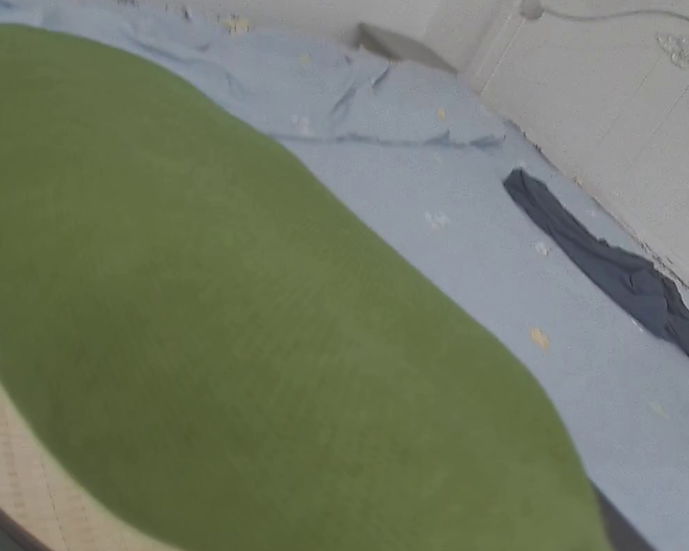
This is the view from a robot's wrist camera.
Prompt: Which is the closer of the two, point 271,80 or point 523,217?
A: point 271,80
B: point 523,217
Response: A

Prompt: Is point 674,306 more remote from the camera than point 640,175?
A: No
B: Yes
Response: A

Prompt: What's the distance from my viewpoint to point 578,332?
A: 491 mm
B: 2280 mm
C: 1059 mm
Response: A

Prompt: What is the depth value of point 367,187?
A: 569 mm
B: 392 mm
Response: A

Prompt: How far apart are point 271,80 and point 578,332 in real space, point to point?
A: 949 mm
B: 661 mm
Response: B

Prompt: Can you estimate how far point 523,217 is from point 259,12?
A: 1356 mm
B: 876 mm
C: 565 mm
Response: A

